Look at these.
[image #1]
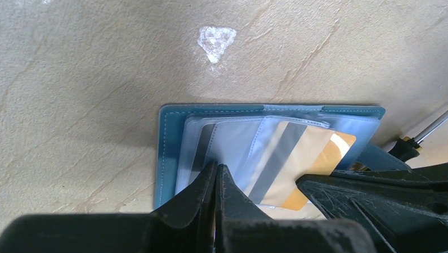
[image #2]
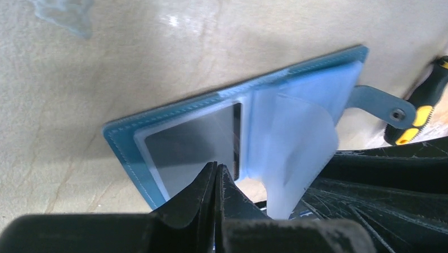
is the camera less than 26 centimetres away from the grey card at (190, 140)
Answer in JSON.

{"answer": true}

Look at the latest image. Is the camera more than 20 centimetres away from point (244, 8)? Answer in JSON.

{"answer": false}

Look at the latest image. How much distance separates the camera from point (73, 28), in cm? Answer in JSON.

{"answer_cm": 8.0}

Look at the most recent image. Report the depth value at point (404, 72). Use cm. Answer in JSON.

{"answer_cm": 19.7}

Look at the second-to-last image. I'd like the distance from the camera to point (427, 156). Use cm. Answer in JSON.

{"answer_cm": 27.7}

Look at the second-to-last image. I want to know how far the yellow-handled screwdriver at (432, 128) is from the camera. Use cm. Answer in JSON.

{"answer_cm": 22.6}

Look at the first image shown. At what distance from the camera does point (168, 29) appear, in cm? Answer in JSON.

{"answer_cm": 9.7}

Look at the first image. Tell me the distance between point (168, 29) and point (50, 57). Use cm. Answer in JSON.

{"answer_cm": 4.6}

